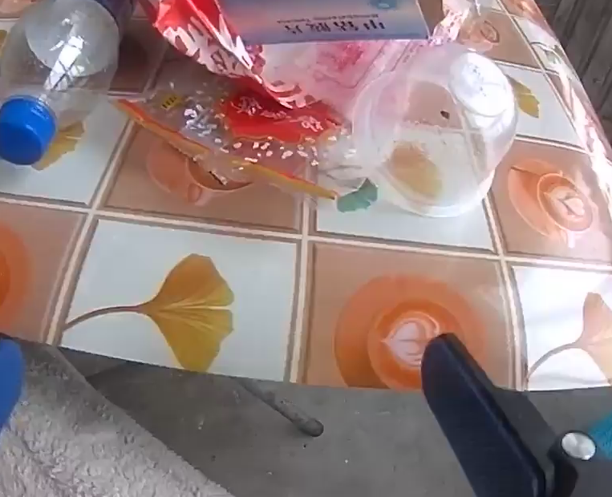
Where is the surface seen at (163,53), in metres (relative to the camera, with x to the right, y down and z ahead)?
(-0.094, -0.132, 0.303)

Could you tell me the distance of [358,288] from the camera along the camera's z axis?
21.5cm

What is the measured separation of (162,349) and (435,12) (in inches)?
8.21

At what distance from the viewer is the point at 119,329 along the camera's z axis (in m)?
0.187

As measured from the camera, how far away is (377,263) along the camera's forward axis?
0.735 ft

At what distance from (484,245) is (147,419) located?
53.2cm

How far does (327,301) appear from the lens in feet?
0.687

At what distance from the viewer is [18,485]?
0.189 m

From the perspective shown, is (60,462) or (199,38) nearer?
(60,462)

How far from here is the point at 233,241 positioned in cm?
22.0

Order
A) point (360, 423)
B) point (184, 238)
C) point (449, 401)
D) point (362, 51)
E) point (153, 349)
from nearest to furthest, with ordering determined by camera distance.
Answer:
point (449, 401)
point (153, 349)
point (184, 238)
point (362, 51)
point (360, 423)

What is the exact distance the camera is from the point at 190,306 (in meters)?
0.198

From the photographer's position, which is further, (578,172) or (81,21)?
(578,172)

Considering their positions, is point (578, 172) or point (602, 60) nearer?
point (578, 172)

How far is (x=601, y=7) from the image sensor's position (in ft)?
3.626

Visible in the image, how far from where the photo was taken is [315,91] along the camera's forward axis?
0.921 feet

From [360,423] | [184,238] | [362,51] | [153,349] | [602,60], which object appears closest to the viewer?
[153,349]

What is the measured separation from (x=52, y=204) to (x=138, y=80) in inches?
4.38

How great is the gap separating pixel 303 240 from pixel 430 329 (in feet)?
0.231

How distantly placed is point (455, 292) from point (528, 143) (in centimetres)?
14.0

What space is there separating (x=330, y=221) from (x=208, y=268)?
63 mm

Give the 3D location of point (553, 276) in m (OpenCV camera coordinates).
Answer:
(0.130, 0.016, 0.234)

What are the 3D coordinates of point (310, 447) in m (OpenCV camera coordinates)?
(0.013, 0.268, 0.626)
